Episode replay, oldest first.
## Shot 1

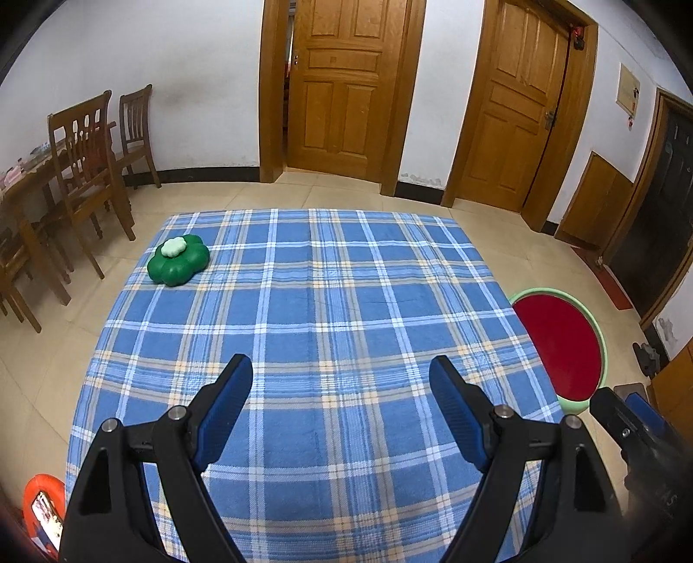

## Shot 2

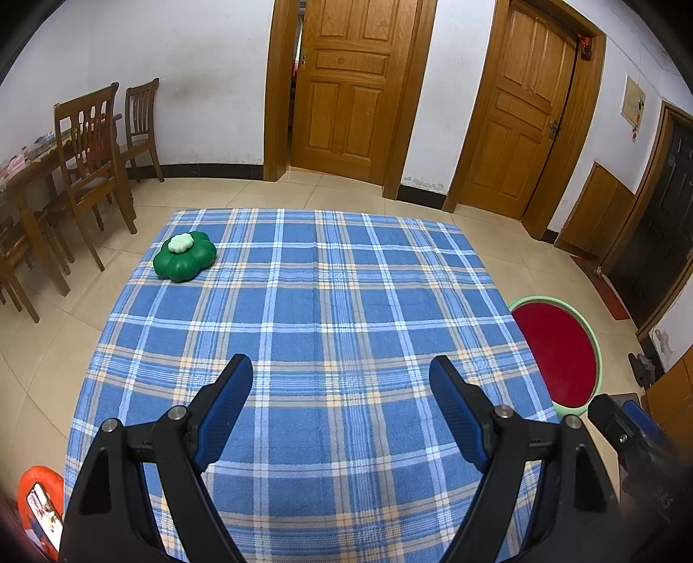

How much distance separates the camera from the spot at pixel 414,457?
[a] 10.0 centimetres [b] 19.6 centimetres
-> b
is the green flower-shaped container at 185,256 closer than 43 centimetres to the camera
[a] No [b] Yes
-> b
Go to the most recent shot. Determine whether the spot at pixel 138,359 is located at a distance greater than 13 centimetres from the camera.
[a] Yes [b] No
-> a
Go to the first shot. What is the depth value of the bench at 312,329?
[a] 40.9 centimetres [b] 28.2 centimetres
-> b
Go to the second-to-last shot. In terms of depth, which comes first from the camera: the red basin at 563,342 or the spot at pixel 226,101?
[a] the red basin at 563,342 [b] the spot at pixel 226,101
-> a
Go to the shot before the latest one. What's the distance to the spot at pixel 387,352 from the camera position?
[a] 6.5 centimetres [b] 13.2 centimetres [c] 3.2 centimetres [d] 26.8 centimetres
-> d
